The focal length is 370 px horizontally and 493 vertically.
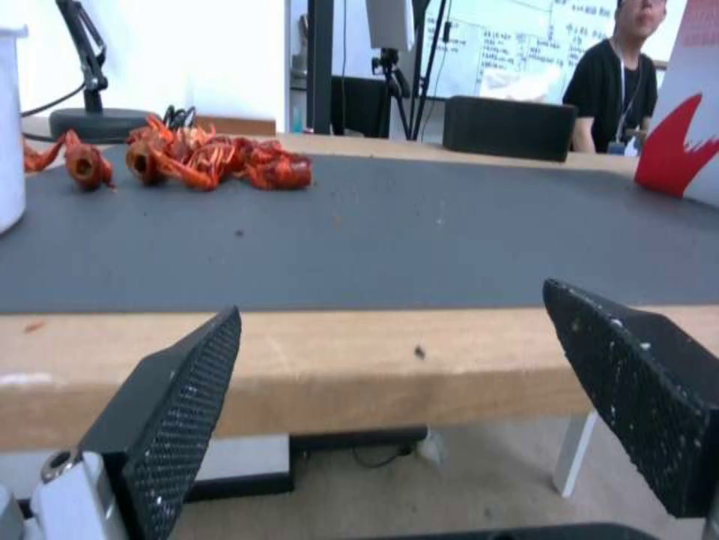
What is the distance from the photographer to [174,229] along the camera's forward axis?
0.819ft

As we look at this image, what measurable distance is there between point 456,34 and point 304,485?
243.2 centimetres

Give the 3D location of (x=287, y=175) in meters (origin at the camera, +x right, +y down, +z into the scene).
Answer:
(-0.069, -0.074, 0.349)

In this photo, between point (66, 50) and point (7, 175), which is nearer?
point (7, 175)

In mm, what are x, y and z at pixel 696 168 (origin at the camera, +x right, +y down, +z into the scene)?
(432, -105, 457)

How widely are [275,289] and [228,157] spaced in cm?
20.7

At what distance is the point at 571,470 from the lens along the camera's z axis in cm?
106.0

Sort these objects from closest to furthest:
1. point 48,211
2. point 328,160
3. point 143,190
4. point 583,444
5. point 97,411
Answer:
point 97,411, point 48,211, point 143,190, point 328,160, point 583,444

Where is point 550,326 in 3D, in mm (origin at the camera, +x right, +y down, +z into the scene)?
(98, 19, 186)

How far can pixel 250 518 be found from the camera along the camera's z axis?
0.961 m

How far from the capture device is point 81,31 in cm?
52.2

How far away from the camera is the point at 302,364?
0.146 meters

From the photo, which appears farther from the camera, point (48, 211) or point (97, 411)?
point (48, 211)

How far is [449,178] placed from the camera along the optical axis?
47.5 centimetres

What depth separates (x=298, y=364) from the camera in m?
0.145

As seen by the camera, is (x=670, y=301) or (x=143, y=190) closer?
(x=670, y=301)

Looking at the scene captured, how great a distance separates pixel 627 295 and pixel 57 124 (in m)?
0.672

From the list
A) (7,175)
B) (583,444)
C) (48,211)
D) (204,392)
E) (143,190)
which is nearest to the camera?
(204,392)

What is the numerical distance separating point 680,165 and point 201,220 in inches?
23.11

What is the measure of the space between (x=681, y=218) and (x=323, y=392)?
1.478ft

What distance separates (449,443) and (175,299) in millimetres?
1182

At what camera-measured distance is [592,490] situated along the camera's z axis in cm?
110.5

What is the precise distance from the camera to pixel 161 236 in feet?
0.781
